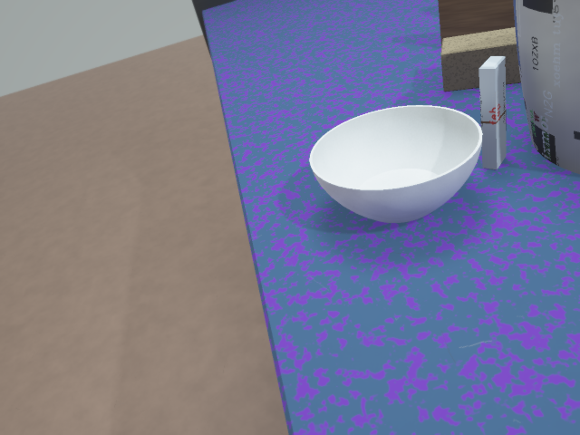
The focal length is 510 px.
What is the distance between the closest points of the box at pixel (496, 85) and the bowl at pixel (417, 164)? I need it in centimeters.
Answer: 0.6
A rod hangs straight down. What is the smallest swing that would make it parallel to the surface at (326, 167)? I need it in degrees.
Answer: 26
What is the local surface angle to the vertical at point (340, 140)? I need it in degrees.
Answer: 17
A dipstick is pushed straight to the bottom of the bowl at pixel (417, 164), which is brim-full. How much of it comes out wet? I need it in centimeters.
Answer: 3.0
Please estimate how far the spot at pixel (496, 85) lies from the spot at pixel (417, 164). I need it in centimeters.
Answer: 5.9
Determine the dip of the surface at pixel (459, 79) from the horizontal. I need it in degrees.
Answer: 90
